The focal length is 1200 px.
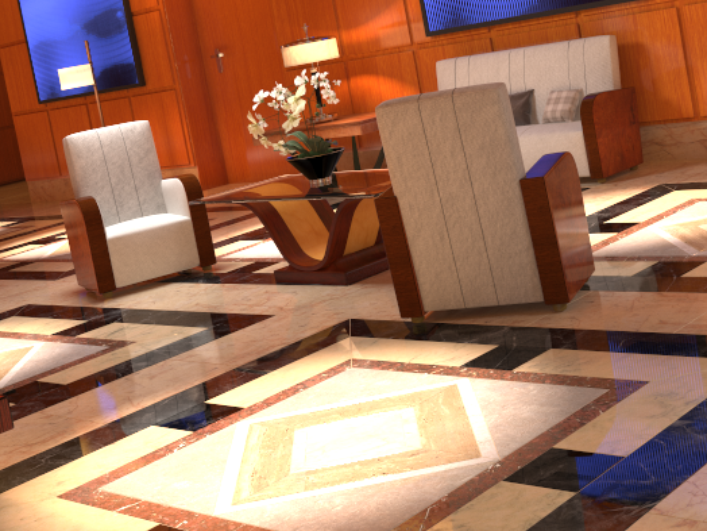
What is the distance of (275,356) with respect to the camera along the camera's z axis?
5.06 metres

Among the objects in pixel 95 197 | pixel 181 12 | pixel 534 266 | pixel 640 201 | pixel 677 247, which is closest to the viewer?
pixel 534 266

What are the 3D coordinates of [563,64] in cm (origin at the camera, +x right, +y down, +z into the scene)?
(147, -140, 823)

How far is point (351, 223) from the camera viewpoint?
623cm

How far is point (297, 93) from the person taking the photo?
251 inches

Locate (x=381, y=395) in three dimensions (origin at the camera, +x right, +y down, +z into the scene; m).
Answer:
(0.10, 0.45, 4.25)

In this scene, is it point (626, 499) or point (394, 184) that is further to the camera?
point (394, 184)

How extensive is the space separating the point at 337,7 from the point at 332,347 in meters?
5.56

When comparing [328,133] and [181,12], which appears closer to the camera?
[328,133]

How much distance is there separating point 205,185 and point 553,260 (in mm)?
7646

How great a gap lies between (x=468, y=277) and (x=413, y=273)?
0.24 meters

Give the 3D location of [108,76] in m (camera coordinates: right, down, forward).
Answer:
(-2.56, -1.97, 12.42)

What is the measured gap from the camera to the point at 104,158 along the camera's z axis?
7.42 m

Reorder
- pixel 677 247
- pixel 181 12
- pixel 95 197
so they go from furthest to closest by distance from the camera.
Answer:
pixel 181 12 > pixel 95 197 > pixel 677 247

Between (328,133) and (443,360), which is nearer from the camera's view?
(443,360)

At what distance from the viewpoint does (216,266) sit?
747 cm

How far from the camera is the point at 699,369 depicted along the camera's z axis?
3858 mm

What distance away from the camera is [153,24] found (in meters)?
11.8

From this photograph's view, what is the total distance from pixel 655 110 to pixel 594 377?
181 inches

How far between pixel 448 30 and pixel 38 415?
208 inches

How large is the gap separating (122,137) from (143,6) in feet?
15.5

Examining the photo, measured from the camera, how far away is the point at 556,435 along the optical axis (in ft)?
11.6

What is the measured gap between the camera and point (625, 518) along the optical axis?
293cm
